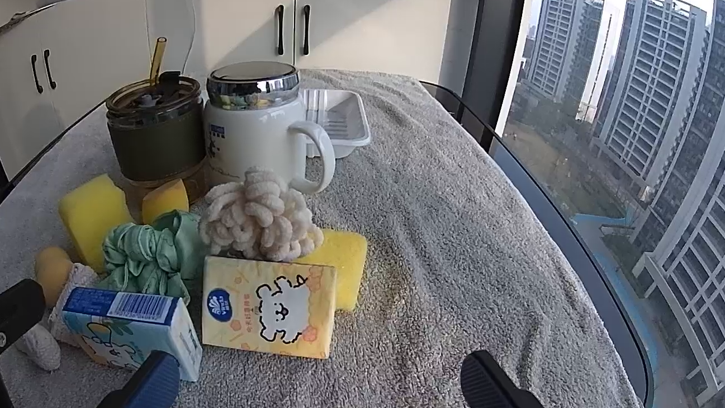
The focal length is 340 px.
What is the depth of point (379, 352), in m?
0.203
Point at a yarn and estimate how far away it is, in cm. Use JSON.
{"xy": [256, 216], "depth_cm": 16.6}
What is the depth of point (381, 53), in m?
0.736
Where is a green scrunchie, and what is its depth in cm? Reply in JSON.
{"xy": [160, 257], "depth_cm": 19.2}
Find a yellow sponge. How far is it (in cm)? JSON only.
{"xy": [95, 206], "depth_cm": 21.2}
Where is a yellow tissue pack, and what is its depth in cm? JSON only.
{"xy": [256, 305], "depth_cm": 18.3}
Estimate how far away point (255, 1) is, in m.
0.636
